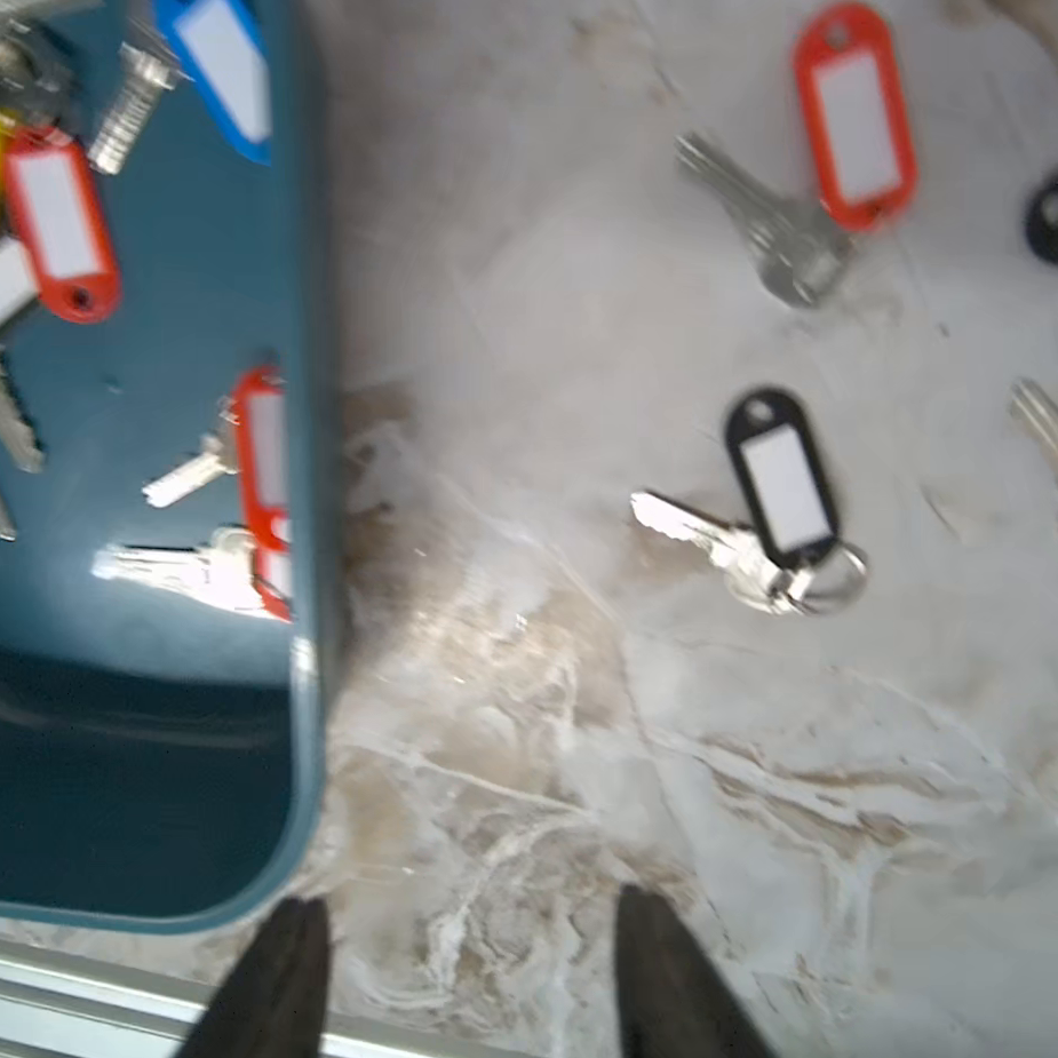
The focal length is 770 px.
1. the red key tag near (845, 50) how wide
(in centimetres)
2.3 cm.
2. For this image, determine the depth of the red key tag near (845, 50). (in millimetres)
183 mm.
